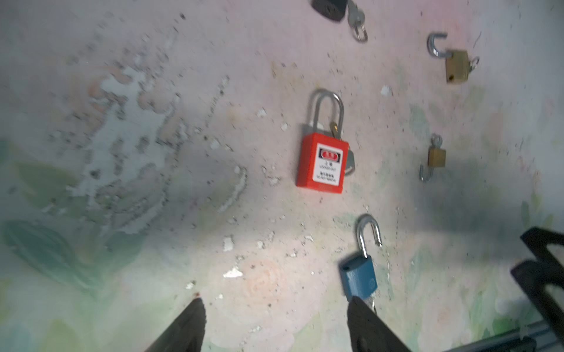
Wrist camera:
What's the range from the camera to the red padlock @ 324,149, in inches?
6.8 inches
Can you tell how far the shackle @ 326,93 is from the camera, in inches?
7.6 inches
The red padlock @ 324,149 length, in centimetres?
9.3 centimetres
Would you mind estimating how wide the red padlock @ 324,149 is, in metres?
0.041 metres
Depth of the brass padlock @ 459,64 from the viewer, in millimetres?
247 millimetres
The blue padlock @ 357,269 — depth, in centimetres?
19.8 centimetres
